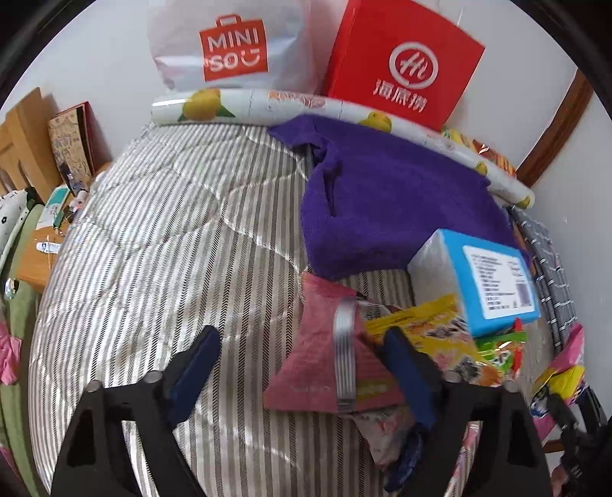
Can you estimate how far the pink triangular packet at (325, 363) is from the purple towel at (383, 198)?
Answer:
~20.6 cm.
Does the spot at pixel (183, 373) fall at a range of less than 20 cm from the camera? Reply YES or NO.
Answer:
YES.
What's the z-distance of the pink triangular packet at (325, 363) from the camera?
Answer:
~11.1 cm.
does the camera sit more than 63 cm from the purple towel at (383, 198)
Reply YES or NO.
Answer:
NO.
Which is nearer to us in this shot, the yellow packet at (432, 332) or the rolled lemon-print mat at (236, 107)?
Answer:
The yellow packet.
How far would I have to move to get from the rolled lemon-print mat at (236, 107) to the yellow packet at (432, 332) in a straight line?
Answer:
~32.6 cm.
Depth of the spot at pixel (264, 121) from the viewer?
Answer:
~27.9 cm.
